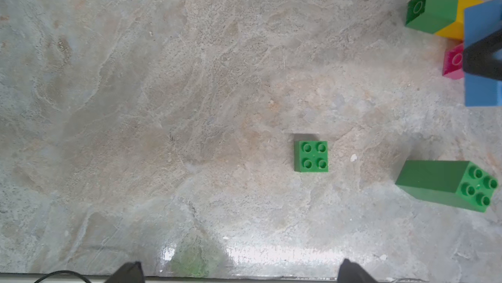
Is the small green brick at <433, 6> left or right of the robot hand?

I'm going with right.

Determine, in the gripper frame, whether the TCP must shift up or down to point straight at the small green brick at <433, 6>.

Go up.

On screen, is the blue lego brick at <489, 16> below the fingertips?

No.

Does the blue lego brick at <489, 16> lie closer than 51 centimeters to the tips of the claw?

yes

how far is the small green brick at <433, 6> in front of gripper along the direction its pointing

Something like 9.8 inches.

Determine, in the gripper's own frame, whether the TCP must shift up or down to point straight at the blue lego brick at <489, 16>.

Shift up.

